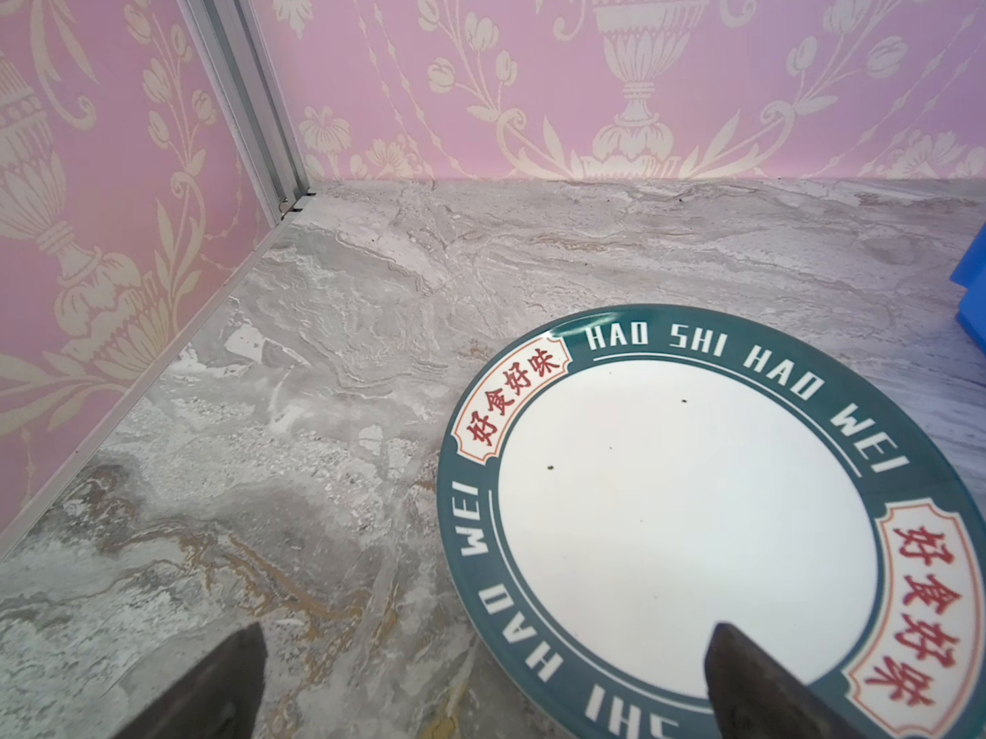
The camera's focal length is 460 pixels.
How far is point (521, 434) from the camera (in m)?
0.199
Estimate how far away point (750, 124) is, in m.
0.359
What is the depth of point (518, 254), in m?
0.305
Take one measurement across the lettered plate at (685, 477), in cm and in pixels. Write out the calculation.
Real size ≈ 17.1 cm
Edges: (454, 580), (979, 514)
Size in the image = √((979 - 454)² + (580 - 514)²) = 529 px
